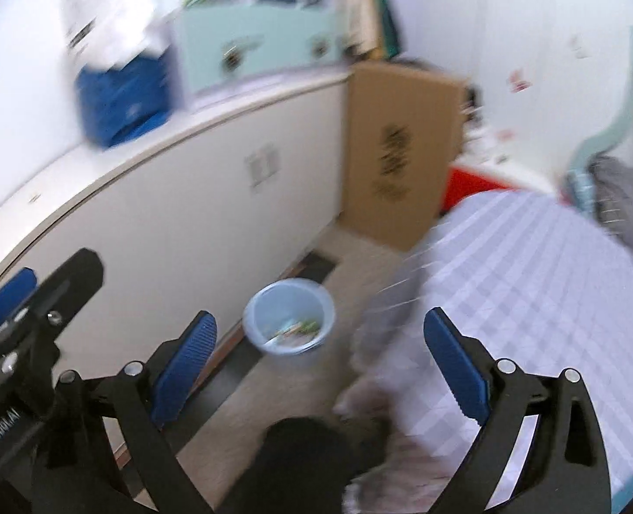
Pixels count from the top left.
Q1. ok so the surface at <205, 397> and the surface at <184, 366>, which one is further away from the camera in this shot
A1. surface at <205, 397>

Q2. What distance is the surface at <231, 66> from the camera at in metres? A rough figure will do.
A2. 0.54

Q3. How far do you reckon the surface at <231, 66> is from the surface at <441, 99> in metres? A rough figure will do.
A3. 0.67

Q4. How far back from the surface at <441, 99> is the surface at <506, 164> along the optical axis in metres? A rough figure will do.
A4. 0.46

Q5. If I'm looking through this camera, how far away is the surface at <261, 403> in metres? A rough figure will do.
A5. 0.79

